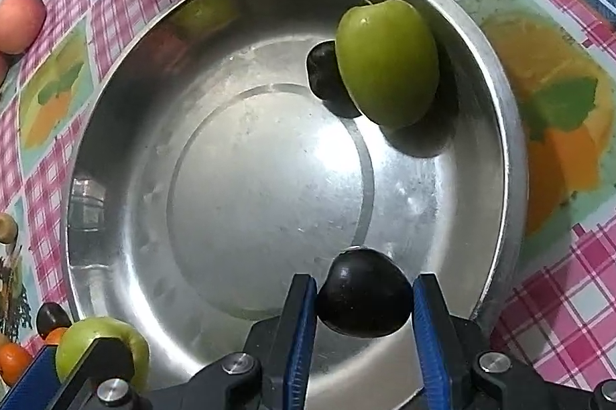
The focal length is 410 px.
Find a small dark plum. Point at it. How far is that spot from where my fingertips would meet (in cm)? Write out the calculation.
Where the fingertips would meet: pixel (363, 295), depth ≈ 12.9 cm
Small dark plum: pixel (324, 75), depth ≈ 17.1 cm
Ahead = object depth − fingertip depth = 17.1 − 12.9 = 4.2 cm
Right of the fingertips ≈ -1.6 cm
Down from the fingertips ≈ -8.2 cm
Total distance = √(ahead² + right² + down²) = √(4.2² + (-1.6)² + (-8.2)²) = 9.4 cm
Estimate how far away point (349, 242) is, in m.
0.169
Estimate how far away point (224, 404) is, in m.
0.065
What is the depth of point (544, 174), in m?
0.151
